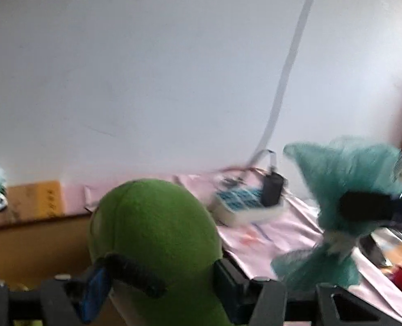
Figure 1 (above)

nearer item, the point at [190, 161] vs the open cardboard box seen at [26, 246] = open cardboard box seen at [26, 246]
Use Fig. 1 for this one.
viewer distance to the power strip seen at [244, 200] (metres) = 0.654
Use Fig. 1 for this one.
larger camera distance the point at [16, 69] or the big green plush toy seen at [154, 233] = point at [16, 69]
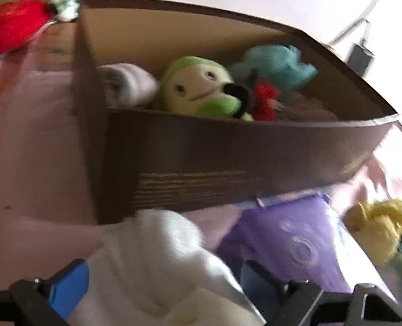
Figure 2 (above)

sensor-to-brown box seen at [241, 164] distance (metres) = 0.211
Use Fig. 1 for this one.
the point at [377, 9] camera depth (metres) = 0.871
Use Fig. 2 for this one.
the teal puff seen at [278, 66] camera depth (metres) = 0.326
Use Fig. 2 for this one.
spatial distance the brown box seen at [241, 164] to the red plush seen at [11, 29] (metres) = 0.369
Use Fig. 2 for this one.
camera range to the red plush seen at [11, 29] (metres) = 0.339
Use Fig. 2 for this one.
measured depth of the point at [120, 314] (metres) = 0.127
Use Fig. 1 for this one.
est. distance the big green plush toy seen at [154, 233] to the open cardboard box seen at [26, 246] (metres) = 0.331
